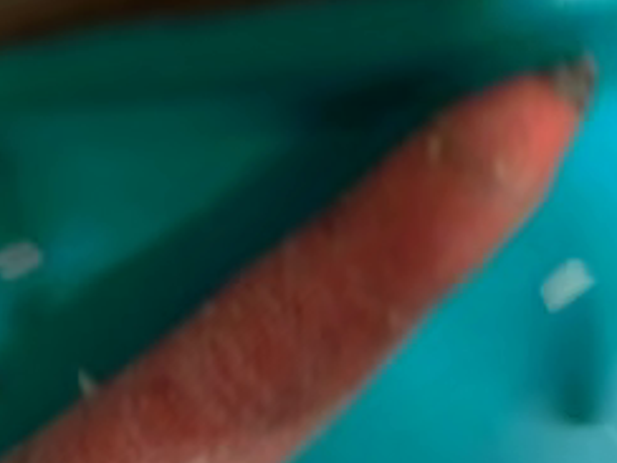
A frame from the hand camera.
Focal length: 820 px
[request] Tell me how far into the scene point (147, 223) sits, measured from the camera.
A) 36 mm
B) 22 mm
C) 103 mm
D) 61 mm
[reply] C) 103 mm
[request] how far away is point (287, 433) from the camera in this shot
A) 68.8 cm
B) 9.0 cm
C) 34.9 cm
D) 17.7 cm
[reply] B) 9.0 cm
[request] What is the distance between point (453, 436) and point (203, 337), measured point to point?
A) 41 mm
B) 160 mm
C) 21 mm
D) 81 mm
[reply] A) 41 mm
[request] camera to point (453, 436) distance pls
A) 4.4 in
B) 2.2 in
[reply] A) 4.4 in
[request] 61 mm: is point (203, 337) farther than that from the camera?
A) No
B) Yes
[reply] B) Yes
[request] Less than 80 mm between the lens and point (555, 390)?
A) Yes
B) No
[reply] B) No
